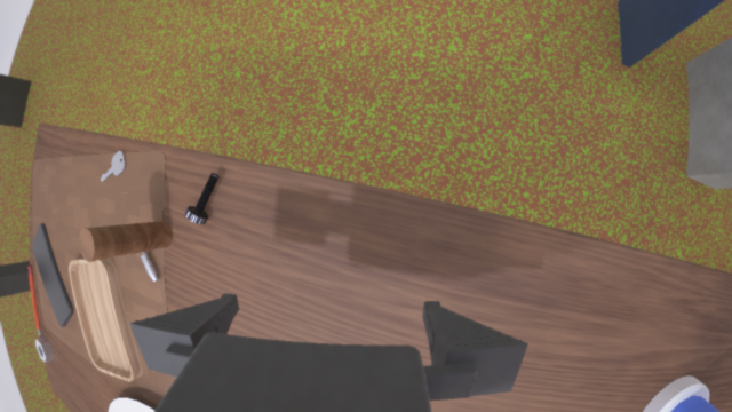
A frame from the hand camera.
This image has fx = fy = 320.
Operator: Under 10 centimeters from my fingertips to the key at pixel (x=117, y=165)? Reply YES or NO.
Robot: NO
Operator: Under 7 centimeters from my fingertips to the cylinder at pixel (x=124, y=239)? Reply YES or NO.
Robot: NO
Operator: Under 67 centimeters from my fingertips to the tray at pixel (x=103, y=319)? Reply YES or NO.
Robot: YES
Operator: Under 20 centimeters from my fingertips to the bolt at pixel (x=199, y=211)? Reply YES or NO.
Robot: YES
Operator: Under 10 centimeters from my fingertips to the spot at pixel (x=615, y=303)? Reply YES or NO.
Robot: NO
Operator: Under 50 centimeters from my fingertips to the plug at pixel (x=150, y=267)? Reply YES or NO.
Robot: YES
